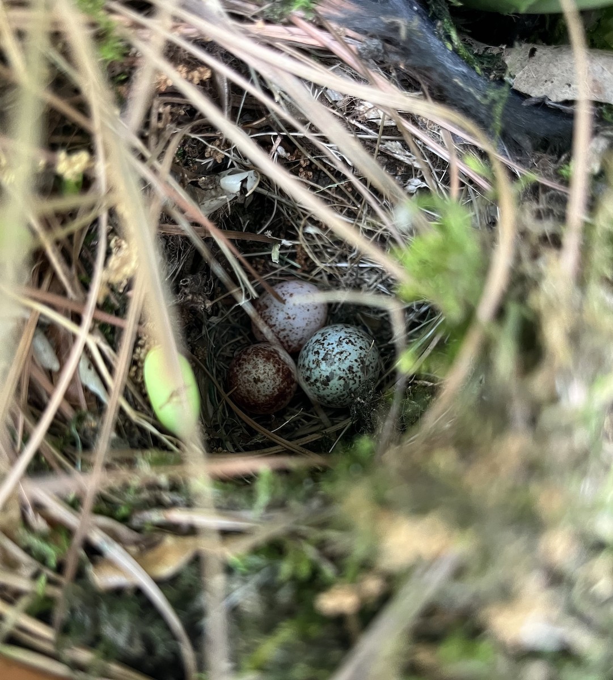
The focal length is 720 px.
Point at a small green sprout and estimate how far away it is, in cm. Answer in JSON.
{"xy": [172, 392], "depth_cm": 10.5}
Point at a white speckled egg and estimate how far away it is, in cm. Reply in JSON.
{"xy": [338, 364], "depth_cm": 14.8}
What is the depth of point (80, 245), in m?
0.108
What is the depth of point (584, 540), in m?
0.080
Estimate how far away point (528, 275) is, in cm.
8.8
